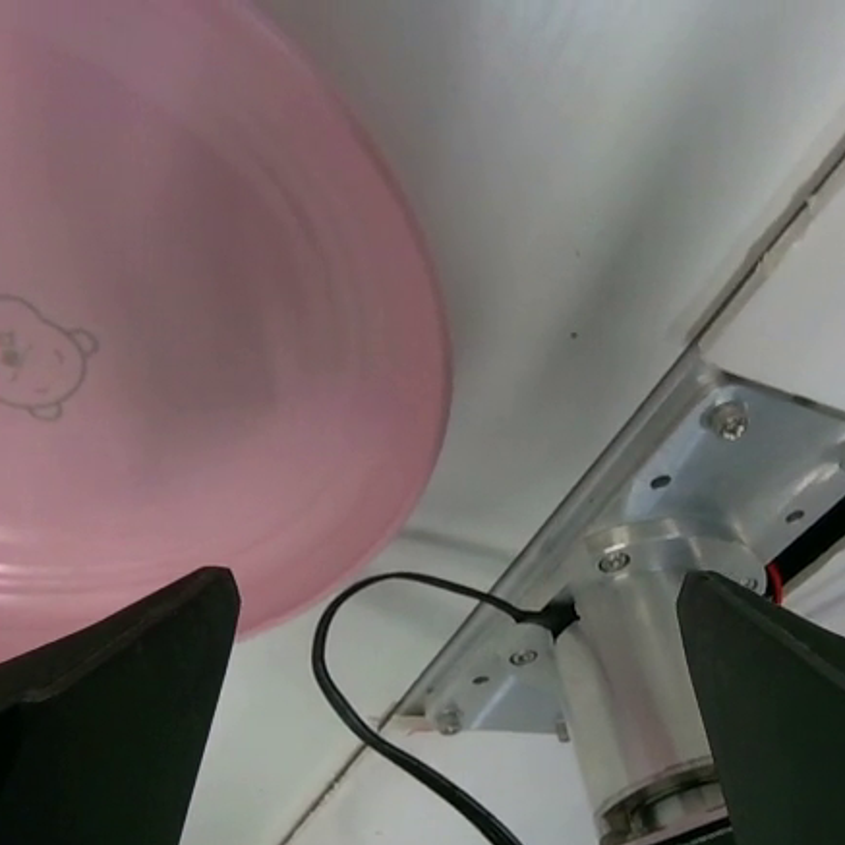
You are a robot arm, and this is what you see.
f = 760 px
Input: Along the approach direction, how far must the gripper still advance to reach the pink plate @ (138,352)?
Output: 5.4 cm
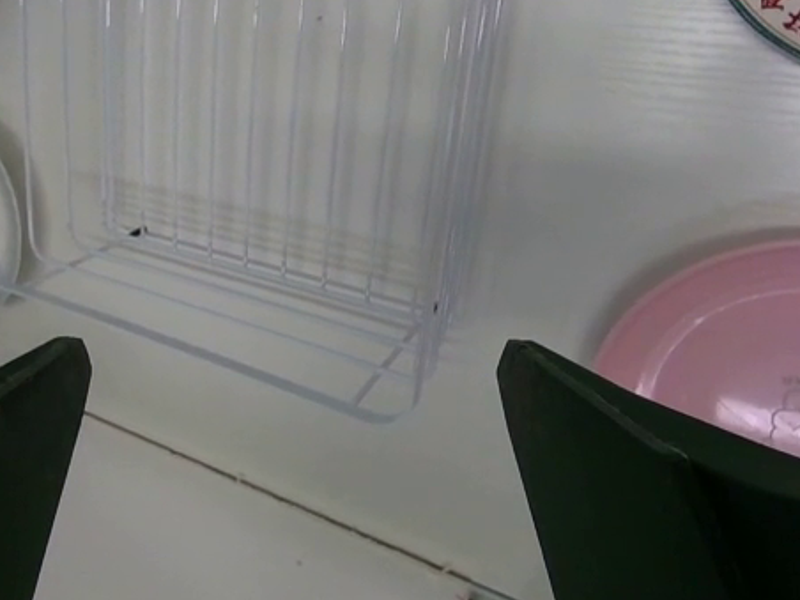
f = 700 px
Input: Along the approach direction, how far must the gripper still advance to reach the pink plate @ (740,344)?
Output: 9.9 cm
